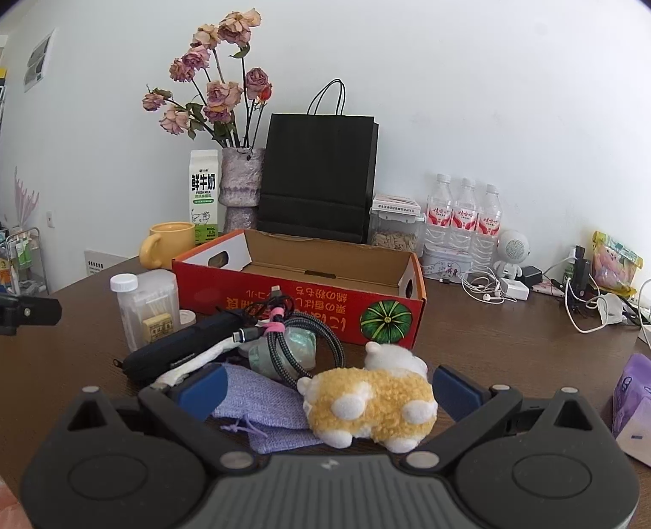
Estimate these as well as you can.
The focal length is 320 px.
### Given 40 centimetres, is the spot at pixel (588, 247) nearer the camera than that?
no

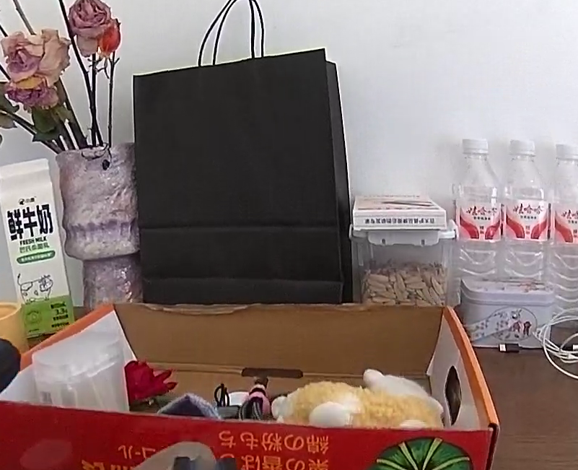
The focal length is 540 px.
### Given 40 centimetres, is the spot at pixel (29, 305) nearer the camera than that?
no

